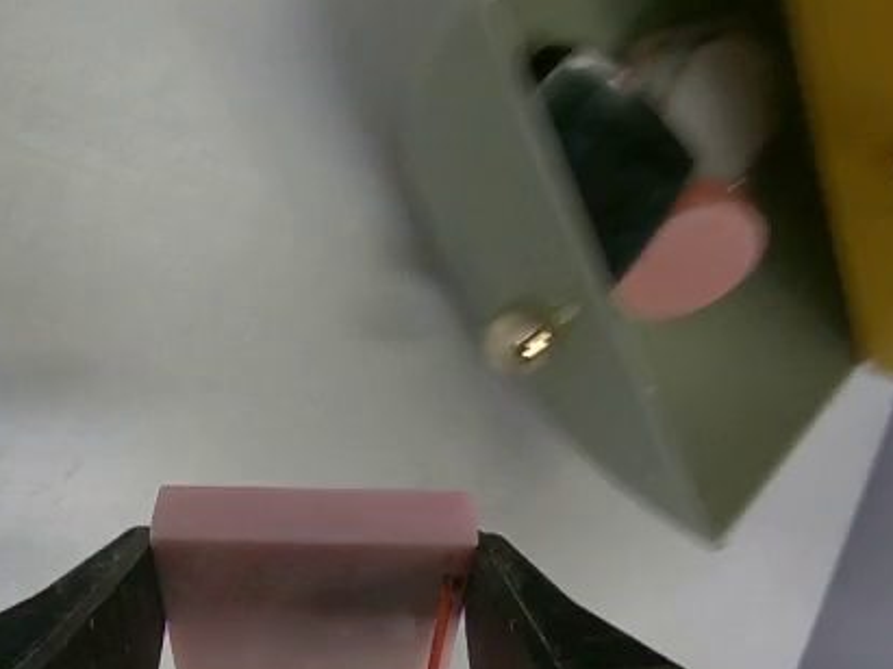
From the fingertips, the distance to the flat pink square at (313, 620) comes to 12 millimeters.
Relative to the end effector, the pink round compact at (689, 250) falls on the right.
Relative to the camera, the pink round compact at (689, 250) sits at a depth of 304 millimeters.
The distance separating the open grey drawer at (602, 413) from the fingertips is 183 millimeters.
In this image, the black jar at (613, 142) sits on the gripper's right.
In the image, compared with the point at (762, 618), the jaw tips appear higher.
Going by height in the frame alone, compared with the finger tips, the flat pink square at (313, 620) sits lower.
